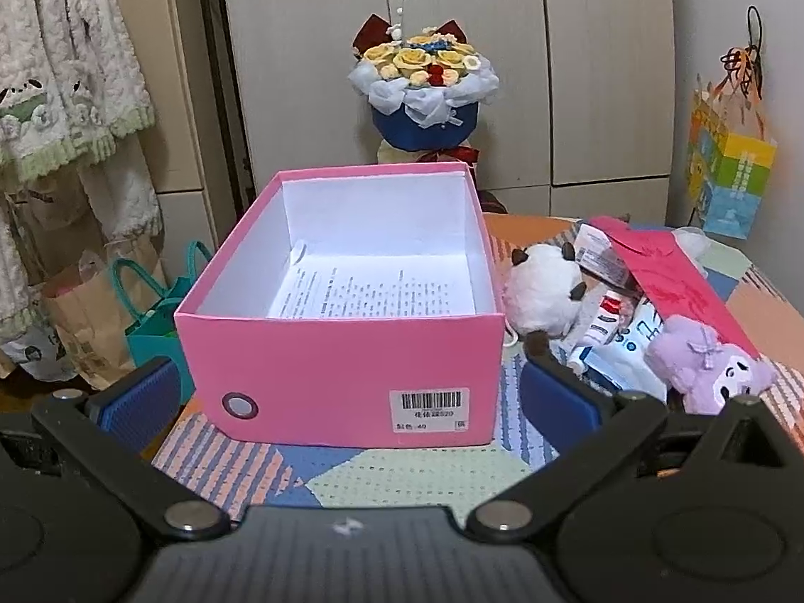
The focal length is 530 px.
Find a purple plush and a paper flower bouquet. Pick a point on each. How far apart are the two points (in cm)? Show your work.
Purple plush: pixel (712, 371), depth ≈ 29.7 cm
Paper flower bouquet: pixel (427, 83), depth ≈ 87.8 cm
Difference across the image ≈ 37.7 cm
Depth difference = 87.8 - 29.7 = 58.1 cm
Distance = √(difference across the image² + depth difference²) = √(37.7² + 58.1²) = 69.3 cm
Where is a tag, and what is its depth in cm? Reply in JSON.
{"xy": [423, 410], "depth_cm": 32.3}
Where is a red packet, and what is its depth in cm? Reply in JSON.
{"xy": [660, 265], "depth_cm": 42.8}
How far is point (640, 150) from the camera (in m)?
1.163
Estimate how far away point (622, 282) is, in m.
0.469
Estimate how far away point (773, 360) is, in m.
0.343
